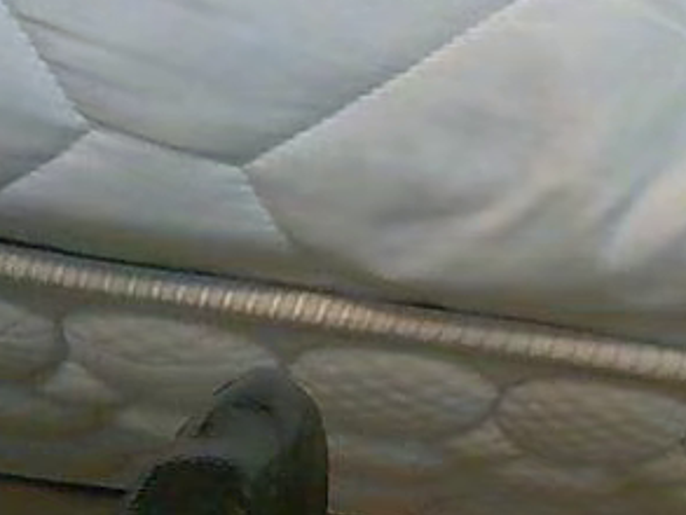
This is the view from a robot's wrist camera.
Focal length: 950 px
Input: What distance separates the surface at [94, 249] from the surface at [366, 160]?
Output: approx. 3.3 inches
Input: What distance separates the surface at [563, 335] from the surface at [509, 284]?
Output: approx. 1.3 inches
Input: What distance separates the surface at [223, 10] from the surface at [277, 499]?
Output: approx. 7.0 inches
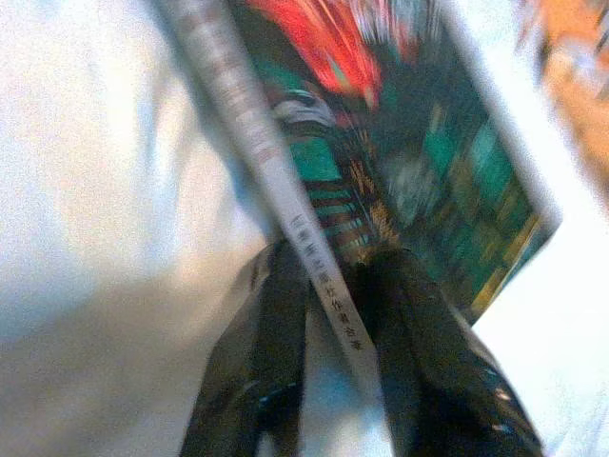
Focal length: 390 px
Input: What distance separates the book seen at [315, 275] from the surface at [17, 84]?
Output: approx. 2.9 inches
Input: What distance separates the surface at [46, 158] from the surface at [177, 187]?
Output: approx. 1.1 inches
Input: What distance separates the surface at [167, 163] from the surface at [191, 137]?
Output: approx. 0.3 inches
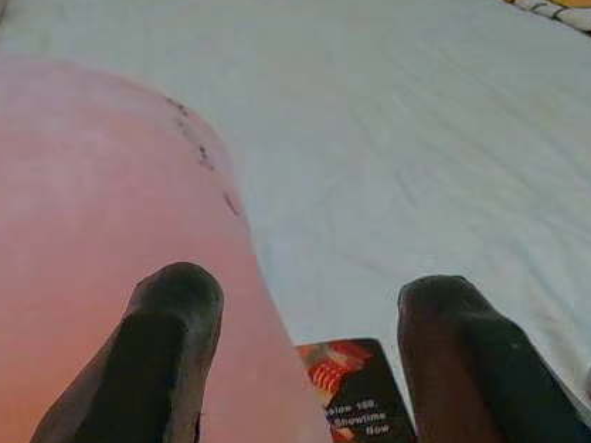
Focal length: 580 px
Input: What distance separates the surface at [165, 245] from the surface at [442, 224]?
Output: approx. 11.4 inches
Input: What distance separates the surface at [459, 248] from the surface at [457, 357]?
Output: approx. 13.2 inches
Input: What distance separates the surface at [311, 343] from the surface at [36, 261]?
Output: approx. 7.2 inches
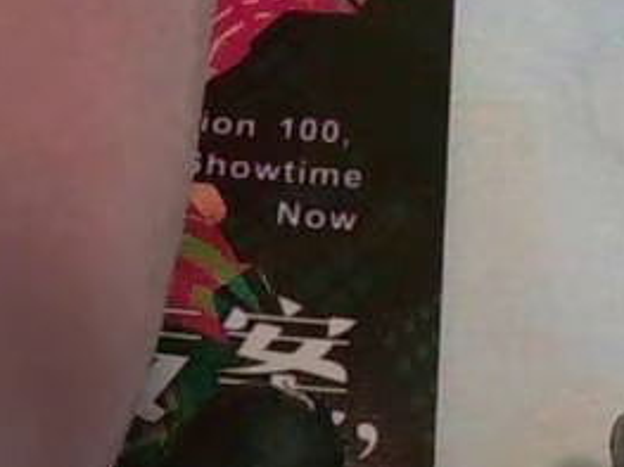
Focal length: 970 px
Input: What distance separates the surface at [143, 278] from the thin dark booklet seen at [349, 254]?
Output: approx. 1.1 inches
Input: What distance separates the surface at [96, 250] from the surface at [34, 143]?
Output: approx. 0.5 inches
Input: What distance separates the surface at [250, 278] from the surface at [283, 138]?
Output: approx. 0.7 inches
